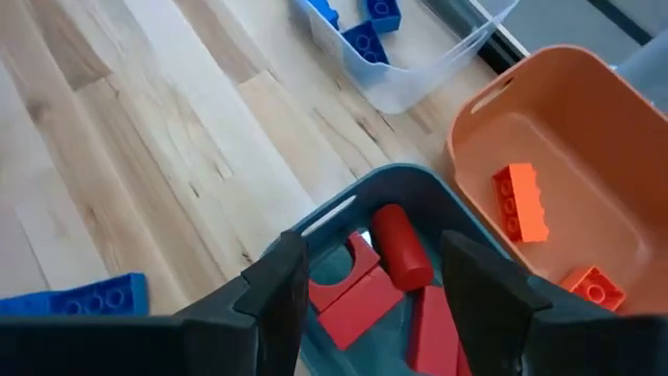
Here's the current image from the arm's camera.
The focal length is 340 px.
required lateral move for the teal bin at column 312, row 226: left
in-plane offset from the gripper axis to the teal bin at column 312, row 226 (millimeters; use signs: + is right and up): (-29, -47)
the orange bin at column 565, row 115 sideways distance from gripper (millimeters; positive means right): 187
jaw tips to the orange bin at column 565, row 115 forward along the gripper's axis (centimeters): 20.5
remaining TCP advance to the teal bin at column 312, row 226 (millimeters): 110
